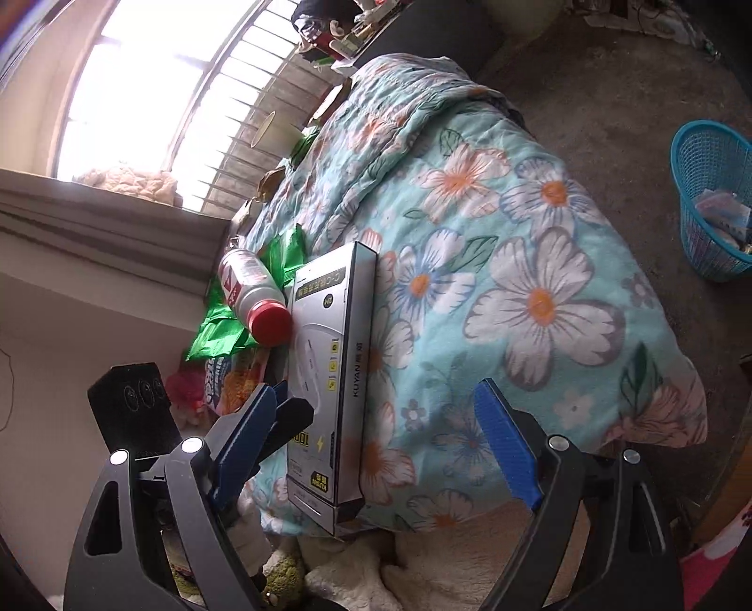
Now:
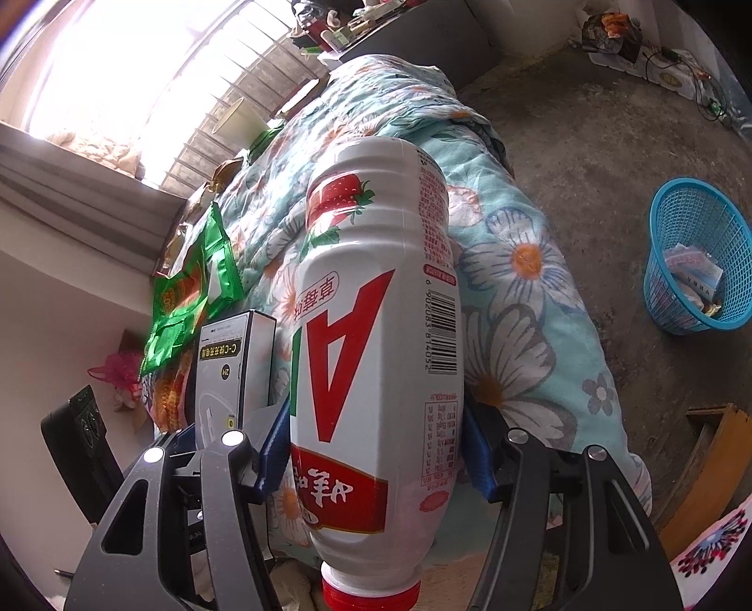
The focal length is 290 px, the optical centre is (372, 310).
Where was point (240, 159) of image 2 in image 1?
[282, 168]
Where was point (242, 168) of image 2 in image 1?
[286, 175]
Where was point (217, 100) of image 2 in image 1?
[241, 123]
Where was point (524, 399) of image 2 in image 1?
[574, 302]
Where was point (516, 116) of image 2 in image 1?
[532, 91]
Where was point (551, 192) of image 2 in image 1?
[579, 160]
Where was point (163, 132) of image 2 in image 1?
[194, 161]
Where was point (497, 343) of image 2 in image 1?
[542, 261]
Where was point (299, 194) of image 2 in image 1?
[350, 182]
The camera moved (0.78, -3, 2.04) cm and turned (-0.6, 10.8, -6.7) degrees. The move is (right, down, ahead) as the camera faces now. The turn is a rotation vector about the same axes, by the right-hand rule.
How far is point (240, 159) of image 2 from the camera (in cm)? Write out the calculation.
In image 1: (282, 168)
Lens distortion: too large to triangulate
Depth ~ 40.7 cm
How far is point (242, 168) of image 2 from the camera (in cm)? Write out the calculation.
In image 1: (286, 175)
Lens distortion: too large to triangulate
Depth ~ 40.0 cm
